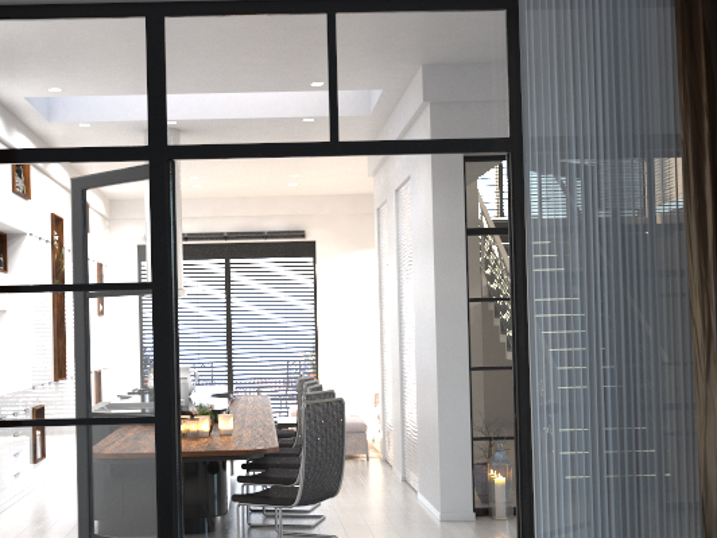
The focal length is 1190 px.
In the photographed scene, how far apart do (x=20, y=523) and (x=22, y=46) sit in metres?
1.83

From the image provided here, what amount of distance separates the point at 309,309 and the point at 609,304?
12989 mm

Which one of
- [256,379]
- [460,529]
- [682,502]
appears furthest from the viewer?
[256,379]

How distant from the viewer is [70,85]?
14.9 feet

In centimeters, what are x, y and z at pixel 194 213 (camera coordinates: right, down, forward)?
(-234, -79, 1701)

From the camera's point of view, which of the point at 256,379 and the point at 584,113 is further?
the point at 256,379

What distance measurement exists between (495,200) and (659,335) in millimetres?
4757

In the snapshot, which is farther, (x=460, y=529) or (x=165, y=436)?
(x=460, y=529)

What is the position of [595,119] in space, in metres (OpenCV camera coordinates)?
(0.86, -0.54, 4.44)

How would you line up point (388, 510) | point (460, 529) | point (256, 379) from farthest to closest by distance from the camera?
point (256, 379), point (388, 510), point (460, 529)

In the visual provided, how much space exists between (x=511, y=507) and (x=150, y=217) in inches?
199

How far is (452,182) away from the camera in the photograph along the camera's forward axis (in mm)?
8896

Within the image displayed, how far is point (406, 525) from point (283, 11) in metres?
4.93

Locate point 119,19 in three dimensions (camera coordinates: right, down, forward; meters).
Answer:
(-0.92, -0.96, 4.58)

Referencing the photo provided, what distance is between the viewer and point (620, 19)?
449 centimetres

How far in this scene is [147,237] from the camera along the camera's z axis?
4.55m

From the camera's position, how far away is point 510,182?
15.4 feet

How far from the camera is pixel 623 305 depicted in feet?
14.5

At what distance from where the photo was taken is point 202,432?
7.15 meters

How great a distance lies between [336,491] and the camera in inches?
282

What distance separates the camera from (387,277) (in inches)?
482

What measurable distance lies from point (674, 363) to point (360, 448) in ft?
28.5

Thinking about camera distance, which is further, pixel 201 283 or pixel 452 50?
pixel 201 283
